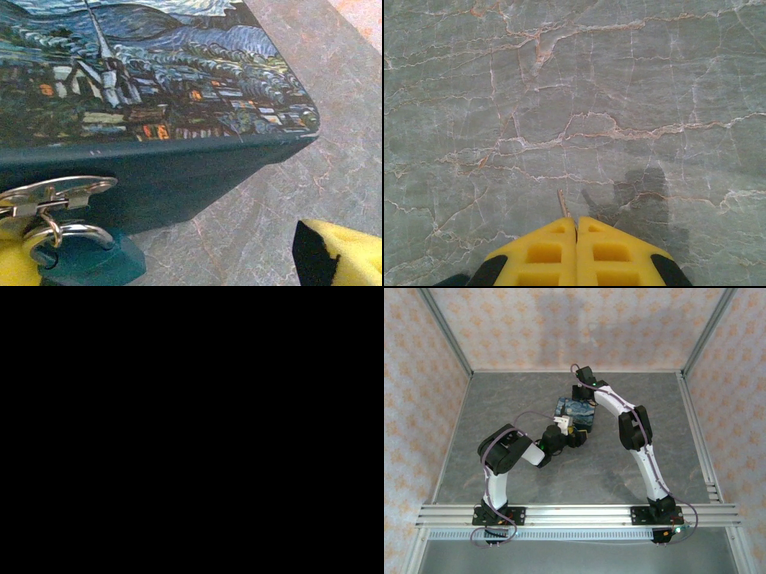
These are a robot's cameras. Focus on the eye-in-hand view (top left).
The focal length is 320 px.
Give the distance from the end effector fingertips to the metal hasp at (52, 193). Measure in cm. 4.3 centimetres
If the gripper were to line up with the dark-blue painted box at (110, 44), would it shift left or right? left
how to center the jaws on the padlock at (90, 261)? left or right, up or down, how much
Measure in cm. 2.1 centimetres to the left; 0.2 centimetres down
